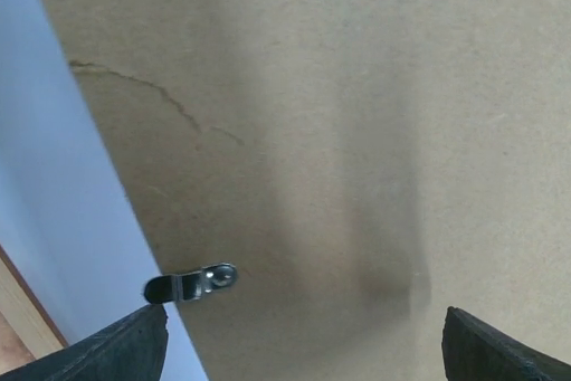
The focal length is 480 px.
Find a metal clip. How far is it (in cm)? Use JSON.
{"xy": [171, 288], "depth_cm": 11.9}
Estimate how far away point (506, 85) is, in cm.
13.4
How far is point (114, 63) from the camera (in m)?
0.09
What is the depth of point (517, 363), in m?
0.10
